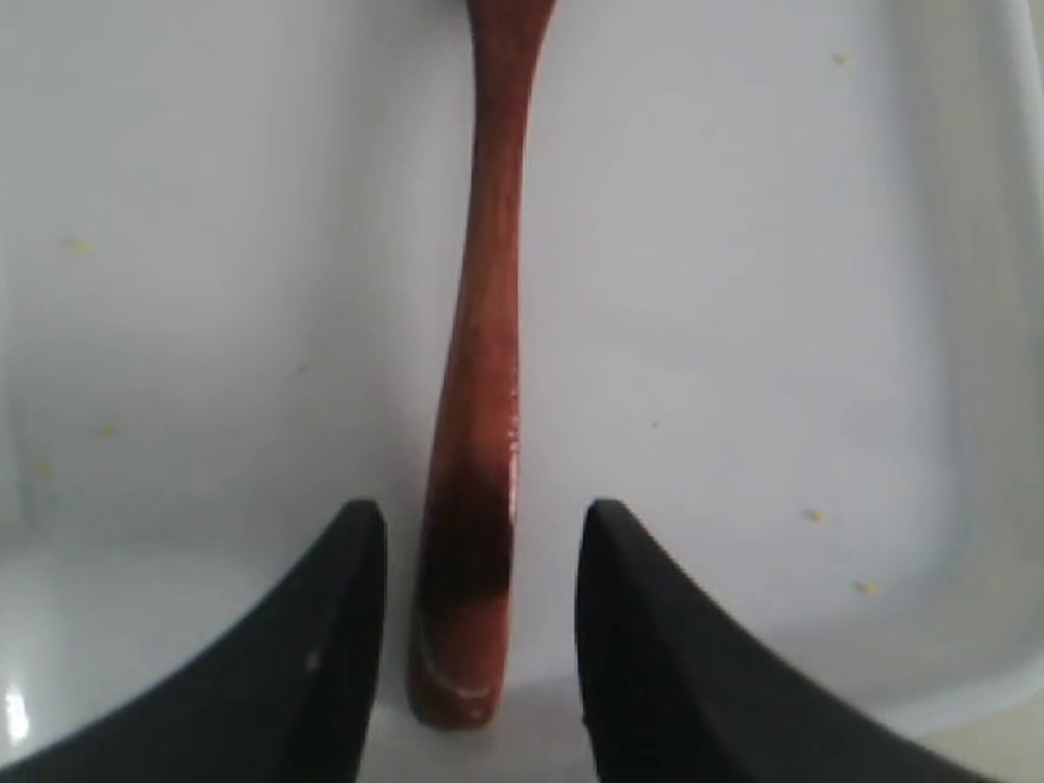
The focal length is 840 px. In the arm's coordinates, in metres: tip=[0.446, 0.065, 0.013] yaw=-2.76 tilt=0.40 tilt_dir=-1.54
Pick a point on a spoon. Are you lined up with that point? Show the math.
Spoon: pixel (467, 542)
Going straight down, the gripper lands at: (478, 544)
Error right in the picture ≈ -0.001 m
Error up in the picture ≈ 0.000 m
Picture right, in the arm's axes = (cos(yaw), sin(yaw)) = (cos(-2.76), sin(-2.76)) = (-0.928, -0.372)
Picture up, in the arm's axes = (-sin(yaw), cos(yaw)) = (0.372, -0.928)
Move = error right × picture right + error up × picture up = -0.001 × (-0.928, -0.372) + 0.000 × (0.372, -0.928) = (0.001, 0.000) m
Goal = tip + move = (0.446, 0.065) + (0.001, 0.000) = (0.447, 0.065) m
Length of the move = √(0.001² + 0.000²) = 0.001 m
Lined up (within 0.02 m)? 0.001 < 0.02, so yes
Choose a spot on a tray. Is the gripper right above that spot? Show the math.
Tray: pixel (208, 156)
Going straight down, the gripper lands at: (478, 544)
Error right in the picture ≈ -0.043 m
Error up in the picture ≈ 0.060 m
Picture right, in the arm's axes = (cos(yaw), sin(yaw)) = (cos(-2.76), sin(-2.76)) = (-0.928, -0.372)
Picture up, in the arm's axes = (-sin(yaw), cos(yaw)) = (0.372, -0.928)
Move = error right × picture right + error up × picture up = -0.043 × (-0.928, -0.372) + 0.060 × (0.372, -0.928) = (0.062, -0.040) m
Goal = tip + move = (0.446, 0.065) + (0.062, -0.040) = (0.508, 0.025) m
Length of the move = √(0.062² + (-0.040)²) = 0.074 m
Lined up (within 0.02 m)? 0.074 ≥ 0.02, so no
